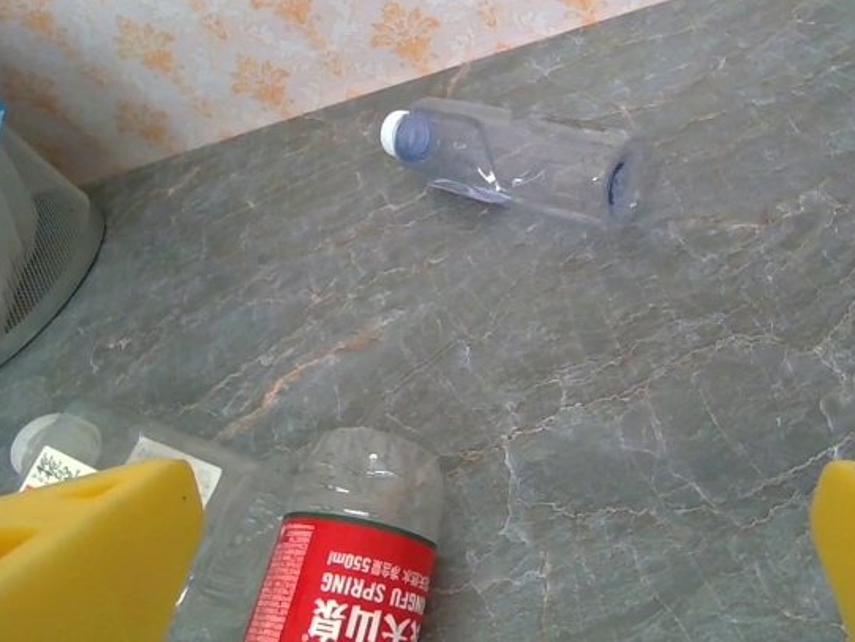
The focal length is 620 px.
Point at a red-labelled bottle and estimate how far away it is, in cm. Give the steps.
Pixel: (351, 562)
Edge pixels: (282, 530), (433, 558)
Size in the image = √((433 − 282)² + (558 − 530)²) = 154 px
True size ≈ 6.0 cm
Distance = focal length × true size / size in the image = 620 × 6.0 / 154 = 24.2 cm
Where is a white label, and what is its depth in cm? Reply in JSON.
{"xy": [52, 467], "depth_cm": 32.3}
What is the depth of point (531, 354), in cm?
31.5
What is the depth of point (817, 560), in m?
0.220
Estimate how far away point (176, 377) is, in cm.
40.4
